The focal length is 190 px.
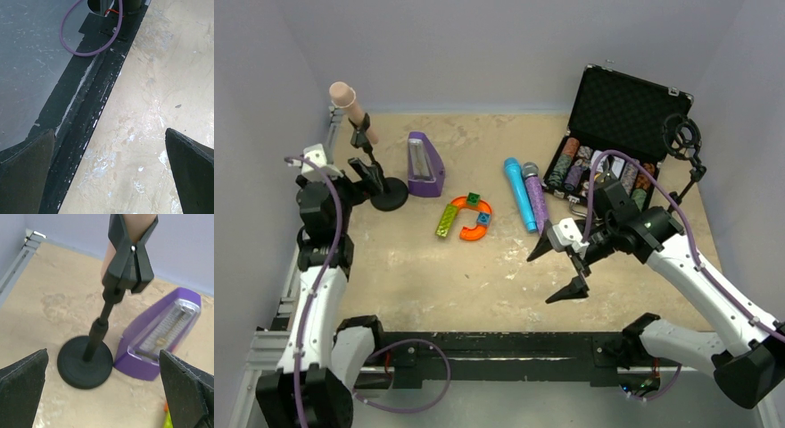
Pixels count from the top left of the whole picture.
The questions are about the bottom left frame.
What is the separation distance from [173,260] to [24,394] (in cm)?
56.5

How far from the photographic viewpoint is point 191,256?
547 mm

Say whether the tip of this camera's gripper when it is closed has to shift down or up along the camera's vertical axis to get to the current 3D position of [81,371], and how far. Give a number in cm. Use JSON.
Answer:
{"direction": "down", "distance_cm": 6.9}

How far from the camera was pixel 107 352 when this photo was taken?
39.2 centimetres

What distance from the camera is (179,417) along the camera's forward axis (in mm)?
103

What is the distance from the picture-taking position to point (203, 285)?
613 millimetres

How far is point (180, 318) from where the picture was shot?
0.275 meters

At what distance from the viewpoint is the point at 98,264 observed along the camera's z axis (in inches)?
22.00

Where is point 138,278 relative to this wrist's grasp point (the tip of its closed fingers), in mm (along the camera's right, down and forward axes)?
(28, -59, 5)

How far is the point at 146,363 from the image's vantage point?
352mm

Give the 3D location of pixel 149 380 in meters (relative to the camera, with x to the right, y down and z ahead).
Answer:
(0.088, 0.124, 0.393)

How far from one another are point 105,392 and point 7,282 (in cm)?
34.3

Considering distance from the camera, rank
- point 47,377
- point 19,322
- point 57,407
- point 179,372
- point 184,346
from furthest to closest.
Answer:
point 184,346
point 19,322
point 47,377
point 57,407
point 179,372

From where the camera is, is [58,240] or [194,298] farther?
[58,240]

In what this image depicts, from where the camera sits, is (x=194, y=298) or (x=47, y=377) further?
(x=47, y=377)

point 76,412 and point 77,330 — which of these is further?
point 77,330

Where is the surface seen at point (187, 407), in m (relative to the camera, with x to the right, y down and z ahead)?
(0.040, 0.043, 0.092)

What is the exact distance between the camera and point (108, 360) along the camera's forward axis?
383mm

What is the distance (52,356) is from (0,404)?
0.982 feet

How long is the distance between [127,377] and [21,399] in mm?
308

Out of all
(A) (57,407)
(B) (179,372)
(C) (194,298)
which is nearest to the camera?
(B) (179,372)

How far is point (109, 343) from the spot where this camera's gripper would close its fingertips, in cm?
27.6

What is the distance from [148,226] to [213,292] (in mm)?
557

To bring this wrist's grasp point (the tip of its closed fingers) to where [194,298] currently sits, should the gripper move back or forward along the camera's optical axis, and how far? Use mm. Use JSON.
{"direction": "forward", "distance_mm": 117}

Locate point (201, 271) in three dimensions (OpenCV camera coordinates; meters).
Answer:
(0.291, -0.152, 0.579)

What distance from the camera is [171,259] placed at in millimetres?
564

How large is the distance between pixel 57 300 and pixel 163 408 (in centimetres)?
32.7
